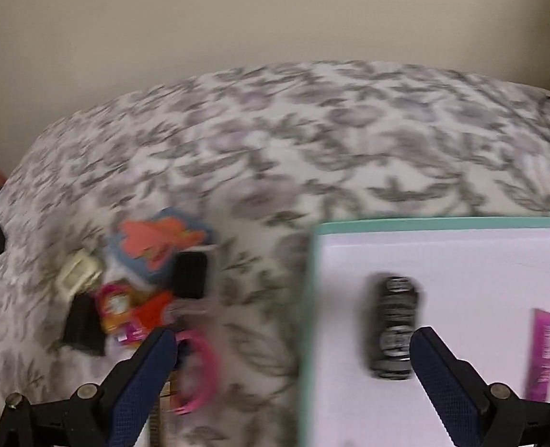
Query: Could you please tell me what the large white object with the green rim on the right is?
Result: A tray or shallow box
Query: Less than 0.59 meters between the lens and the bed located at [340, 133]?
Result: Yes
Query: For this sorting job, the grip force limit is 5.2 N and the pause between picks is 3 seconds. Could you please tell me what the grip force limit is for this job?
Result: 5.2 N
Query: Depth reading at pixel [264, 29]?
Result: ~0.415 meters
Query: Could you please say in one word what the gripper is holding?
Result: Nothing
Query: Can you tell if pixel [375, 113] is closer to the camera than pixel [174, 283]?
Result: No
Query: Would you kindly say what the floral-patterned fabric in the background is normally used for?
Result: It is normally used to cover a bed or other soft furniture.
Query: How long would a straight line from the bed located at [340, 133] to pixel [174, 283] be?
Result: ~0.233 meters
